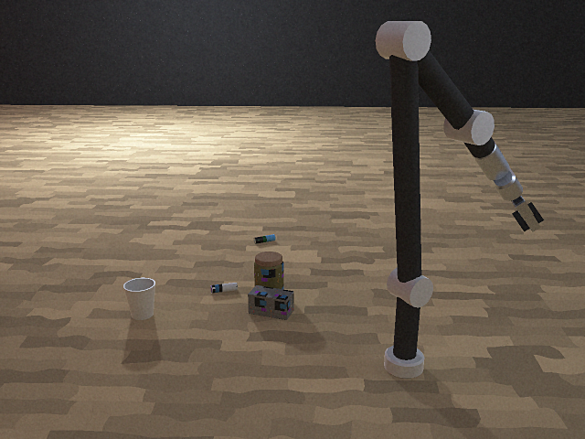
Which is the more distant of the cup at pixel x=140, y=299 and point x=271, y=237? Point x=271, y=237.
Taking depth into account, what's the distance between the box at pixel x=271, y=302 and the battery at pixel x=224, y=287 (m)? 0.2 m.
Which object, point x=404, y=188 or the box at pixel x=271, y=302, has more distance to the camera? The box at pixel x=271, y=302.
Estimate the real-world distance between point x=415, y=337 and the jar at pixel x=269, y=270. I need it in m. 0.4 m.
What distance is the jar at pixel x=269, y=270 from the camera at (m)? 1.4 m.
Tell me the distance from the camera to the battery at pixel x=224, y=287. I need it in m. 1.5 m.
